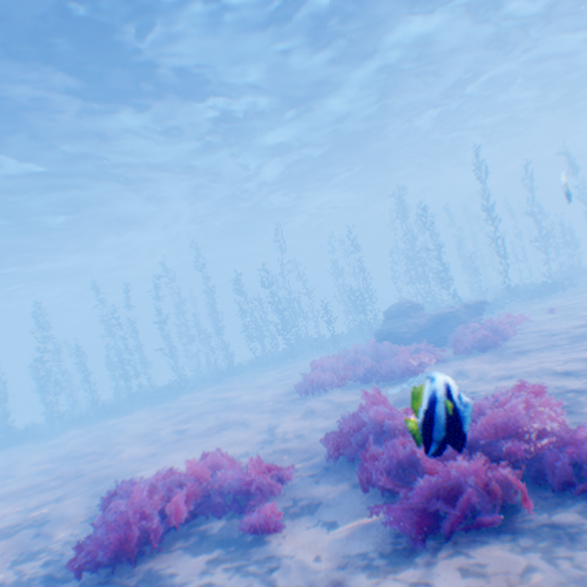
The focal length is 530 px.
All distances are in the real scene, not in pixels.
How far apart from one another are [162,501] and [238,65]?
1962 centimetres

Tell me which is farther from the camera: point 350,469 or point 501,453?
point 350,469

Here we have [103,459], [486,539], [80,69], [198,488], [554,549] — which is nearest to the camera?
[554,549]

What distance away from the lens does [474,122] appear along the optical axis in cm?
3938

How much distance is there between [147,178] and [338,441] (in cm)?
2836

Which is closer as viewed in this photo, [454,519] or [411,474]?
[454,519]

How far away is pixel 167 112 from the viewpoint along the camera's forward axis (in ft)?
80.9

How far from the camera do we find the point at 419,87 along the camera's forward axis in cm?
2975

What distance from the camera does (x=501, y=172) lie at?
63173 mm

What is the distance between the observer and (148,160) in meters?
29.8

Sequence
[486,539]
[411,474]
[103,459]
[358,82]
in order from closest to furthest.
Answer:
[486,539]
[411,474]
[103,459]
[358,82]

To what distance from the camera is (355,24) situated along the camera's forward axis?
21413mm

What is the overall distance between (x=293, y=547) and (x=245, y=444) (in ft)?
18.3

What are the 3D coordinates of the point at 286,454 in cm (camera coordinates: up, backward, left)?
(-266, -861, 8)

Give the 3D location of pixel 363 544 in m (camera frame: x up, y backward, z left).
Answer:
(-2.22, -4.56, -0.63)

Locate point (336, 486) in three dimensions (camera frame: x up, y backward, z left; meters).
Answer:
(-2.35, -6.32, -0.54)

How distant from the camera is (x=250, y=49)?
21.2m

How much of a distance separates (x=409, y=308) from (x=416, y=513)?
1565 cm

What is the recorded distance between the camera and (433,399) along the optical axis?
3.31 m

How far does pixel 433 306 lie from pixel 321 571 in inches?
1177

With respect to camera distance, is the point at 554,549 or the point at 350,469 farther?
the point at 350,469

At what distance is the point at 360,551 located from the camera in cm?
445

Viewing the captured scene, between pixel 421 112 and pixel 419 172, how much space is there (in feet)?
57.7
